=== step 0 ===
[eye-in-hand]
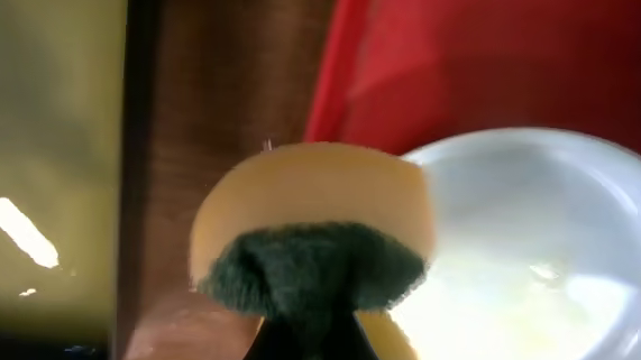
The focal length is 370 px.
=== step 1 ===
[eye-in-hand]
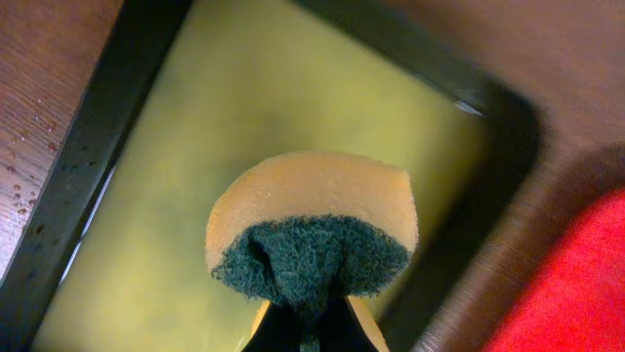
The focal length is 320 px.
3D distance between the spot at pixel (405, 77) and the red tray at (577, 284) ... 17 cm
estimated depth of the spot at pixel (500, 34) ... 17 cm
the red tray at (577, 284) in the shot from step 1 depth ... 20 cm
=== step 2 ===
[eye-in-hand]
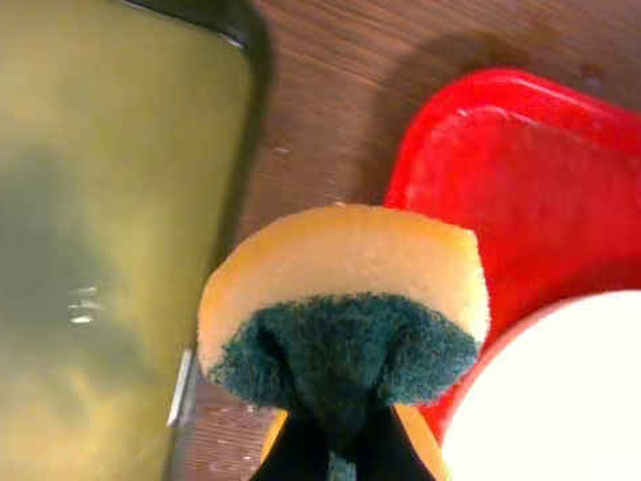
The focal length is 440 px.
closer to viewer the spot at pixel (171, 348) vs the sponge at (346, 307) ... The sponge at (346, 307)
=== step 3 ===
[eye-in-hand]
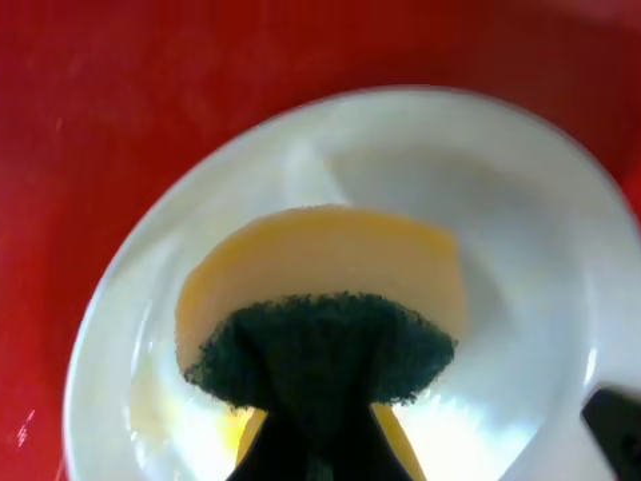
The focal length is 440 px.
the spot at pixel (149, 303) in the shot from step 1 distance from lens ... 18 cm
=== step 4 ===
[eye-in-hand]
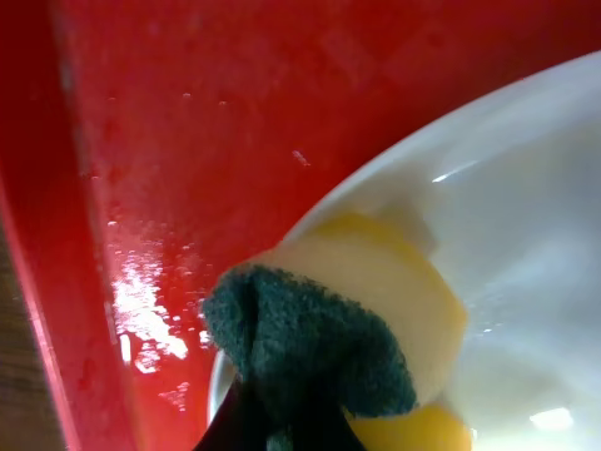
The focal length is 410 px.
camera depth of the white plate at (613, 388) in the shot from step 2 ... 23 cm
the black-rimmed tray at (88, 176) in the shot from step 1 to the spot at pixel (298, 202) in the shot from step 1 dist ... 13 cm
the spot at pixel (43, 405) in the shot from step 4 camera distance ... 16 cm
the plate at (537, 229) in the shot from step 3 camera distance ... 15 cm
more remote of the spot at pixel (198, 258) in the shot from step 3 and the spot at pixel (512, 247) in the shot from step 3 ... The spot at pixel (512, 247) in the shot from step 3
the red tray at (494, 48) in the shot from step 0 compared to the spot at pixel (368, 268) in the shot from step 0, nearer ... The spot at pixel (368, 268) in the shot from step 0
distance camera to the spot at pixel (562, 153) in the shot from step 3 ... 14 cm
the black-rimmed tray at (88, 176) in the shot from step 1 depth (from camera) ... 15 cm
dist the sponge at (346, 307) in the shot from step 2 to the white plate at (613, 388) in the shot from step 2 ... 24 cm
